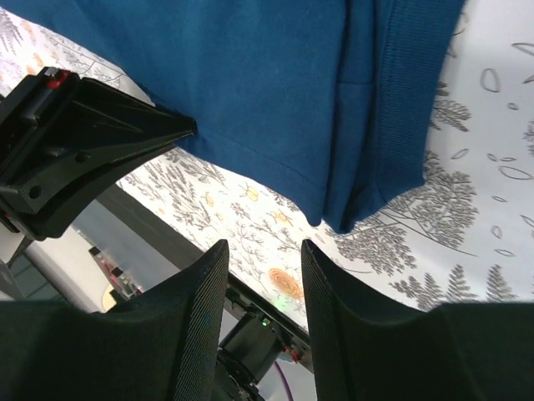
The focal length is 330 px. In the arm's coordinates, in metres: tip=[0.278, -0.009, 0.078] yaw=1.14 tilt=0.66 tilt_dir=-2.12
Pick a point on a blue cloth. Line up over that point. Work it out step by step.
Blue cloth: at (306, 93)
Where the gripper would land: (324, 185)
Gap right in the picture ≈ -0.020 m
Gap up in the picture ≈ 0.044 m
Picture right, in the arm's axes = (cos(yaw), sin(yaw)) = (cos(1.14), sin(1.14)) = (0.418, 0.909)
Picture up, in the arm's axes = (-sin(yaw), cos(yaw)) = (-0.909, 0.418)
Move = gap right × picture right + gap up × picture up = -0.020 × (0.418, 0.909) + 0.044 × (-0.909, 0.418) = (-0.048, 0.000) m
Target = tip + move = (0.278, -0.009) + (-0.048, 0.000) = (0.230, -0.009) m
Distance to move = √((-0.048)² + 0.000²) = 0.048 m
Already lined up (within 0.02 m)? 0.048 ≥ 0.02, so no
